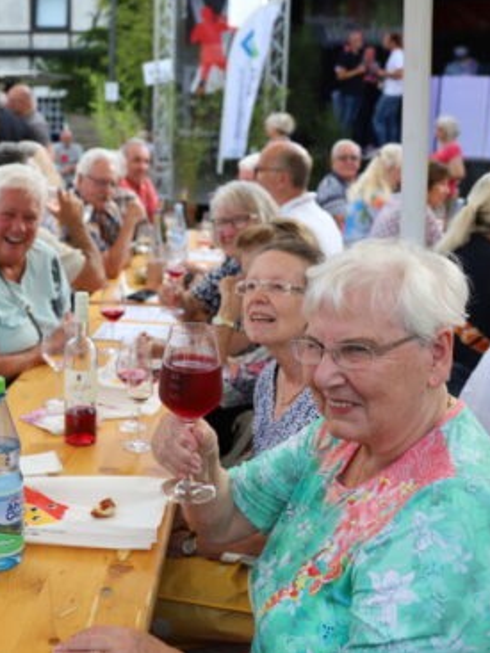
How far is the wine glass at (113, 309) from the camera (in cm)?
424.2
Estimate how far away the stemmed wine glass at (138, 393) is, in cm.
235.4
